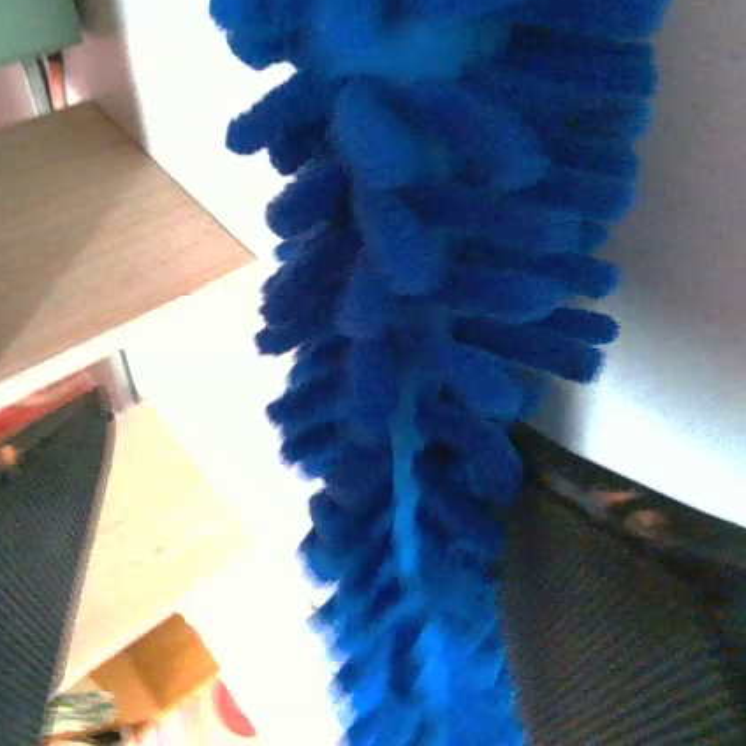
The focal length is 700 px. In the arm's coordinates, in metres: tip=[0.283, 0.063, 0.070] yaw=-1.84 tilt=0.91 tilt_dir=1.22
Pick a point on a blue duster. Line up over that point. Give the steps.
Blue duster: pixel (460, 113)
Where the gripper would land: (488, 292)
Offset right in the image ~ 0.017 m, after correcting for the viewing angle (in raw pixels, the point is left of the landing spot)
Offset up in the image ~ 0.072 m
Image right, in the arm's axes = (cos(yaw), sin(yaw)) = (cos(-1.84), sin(-1.84)) = (-0.266, -0.964)
Image up, in the arm's axes = (-sin(yaw), cos(yaw)) = (0.964, -0.266)
Move = offset right * image right + offset up * image up = 0.017 * (-0.266, -0.964) + 0.072 * (0.964, -0.266) = (0.065, -0.036) m
New position = tip + move = (0.283, 0.063) + (0.065, -0.036) = (0.348, 0.027) m
Length of the move = sqrt(0.065**2 + (-0.036)**2) = 0.074 m
Lined up before the move (within 0.02 m)? 0.074 >= 0.02, so no
